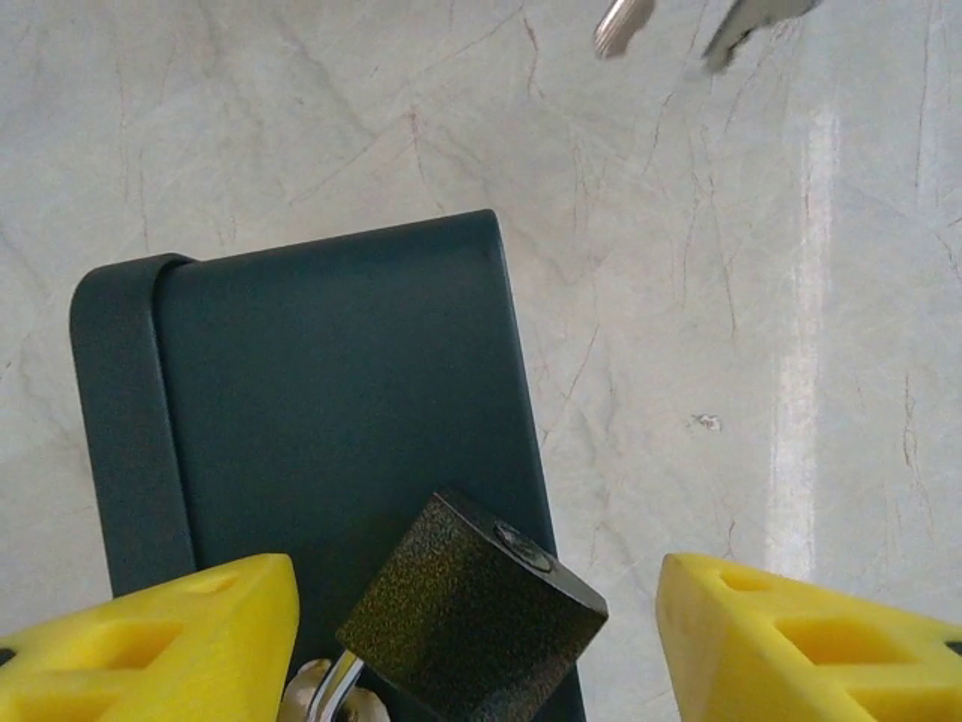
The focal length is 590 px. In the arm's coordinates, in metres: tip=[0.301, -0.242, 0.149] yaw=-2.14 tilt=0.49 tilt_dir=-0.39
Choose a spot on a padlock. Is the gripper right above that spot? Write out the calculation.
Padlock: at (474, 609)
Where the gripper would land: (477, 586)
Error right in the picture ~ 0.001 m
Error up in the picture ~ 0.001 m
Picture right, in the arm's axes = (cos(yaw), sin(yaw)) = (cos(-2.14), sin(-2.14)) = (-0.539, -0.842)
Picture up, in the arm's axes = (-sin(yaw), cos(yaw)) = (0.842, -0.539)
Move = error right * picture right + error up * picture up = 0.001 * (-0.539, -0.842) + 0.001 * (0.842, -0.539) = (0.000, -0.001) m
Target = tip + move = (0.301, -0.242) + (0.000, -0.001) = (0.301, -0.243) m
Length of the move = sqrt(0.000**2 + (-0.001)**2) = 0.001 m
Lined up (within 0.02 m)? 0.001 < 0.02, so yes
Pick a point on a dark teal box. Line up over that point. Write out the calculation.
Dark teal box: at (316, 391)
Where the gripper would land: (477, 586)
Error right in the picture ~ -0.027 m
Error up in the picture ~ 0.031 m
Picture right, in the arm's axes = (cos(yaw), sin(yaw)) = (cos(-2.14), sin(-2.14)) = (-0.539, -0.842)
Picture up, in the arm's axes = (-sin(yaw), cos(yaw)) = (0.842, -0.539)
Move = error right * picture right + error up * picture up = -0.027 * (-0.539, -0.842) + 0.031 * (0.842, -0.539) = (0.041, 0.006) m
Target = tip + move = (0.301, -0.242) + (0.041, 0.006) = (0.342, -0.236) m
Length of the move = sqrt(0.041**2 + 0.006**2) = 0.041 m
Lined up before the move (within 0.02 m)? 0.041 >= 0.02, so no
